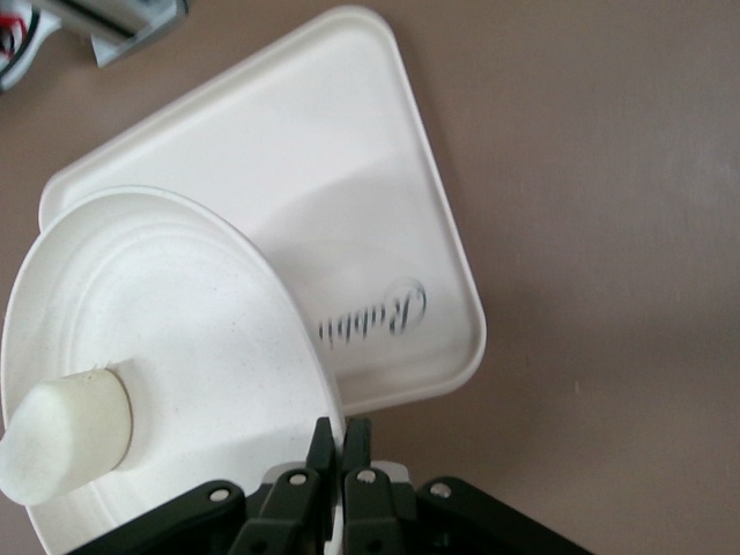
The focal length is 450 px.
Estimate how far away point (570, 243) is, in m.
0.223
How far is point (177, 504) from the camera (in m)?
0.105
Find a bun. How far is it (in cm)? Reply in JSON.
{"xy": [65, 433], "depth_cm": 19.5}
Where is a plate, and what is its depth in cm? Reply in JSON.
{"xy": [197, 337], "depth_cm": 20.0}
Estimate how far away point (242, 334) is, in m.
0.190
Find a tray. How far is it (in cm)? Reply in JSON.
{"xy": [346, 197], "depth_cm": 26.1}
